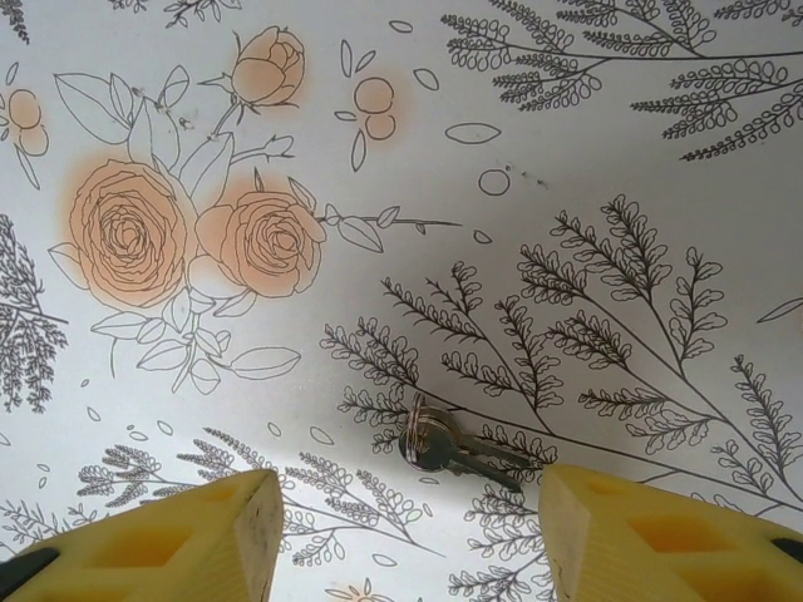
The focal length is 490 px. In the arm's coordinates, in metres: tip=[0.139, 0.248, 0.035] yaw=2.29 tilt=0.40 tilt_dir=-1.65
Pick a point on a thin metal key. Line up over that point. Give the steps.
Thin metal key: at (442, 452)
Spot straight below the gripper: (434, 442)
Gap right in the picture ~ 0.001 m
Gap up in the picture ~ -0.002 m
Picture right, in the arm's axes = (cos(yaw), sin(yaw)) = (cos(2.29), sin(2.29)) = (-0.659, 0.752)
Picture up, in the arm's axes = (-sin(yaw), cos(yaw)) = (-0.752, -0.659)
Move = gap right * picture right + gap up * picture up = 0.001 * (-0.659, 0.752) + (-0.002) * (-0.752, -0.659) = (0.001, 0.002) m
Goal = tip + move = (0.139, 0.248) + (0.001, 0.002) = (0.140, 0.250) m
Distance to move = sqrt(0.001**2 + 0.002**2) = 0.002 m
Lined up already (within 0.02 m)? 0.002 < 0.02, so yes
